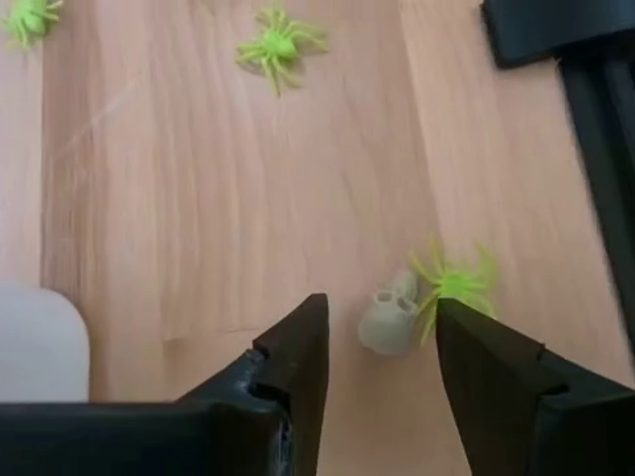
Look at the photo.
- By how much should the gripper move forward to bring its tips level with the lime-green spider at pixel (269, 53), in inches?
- 2.6 inches.
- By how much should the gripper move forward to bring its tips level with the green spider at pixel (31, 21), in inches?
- 3.6 inches.
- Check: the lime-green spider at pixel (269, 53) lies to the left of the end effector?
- Yes.
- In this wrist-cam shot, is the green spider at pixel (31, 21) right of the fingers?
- No.
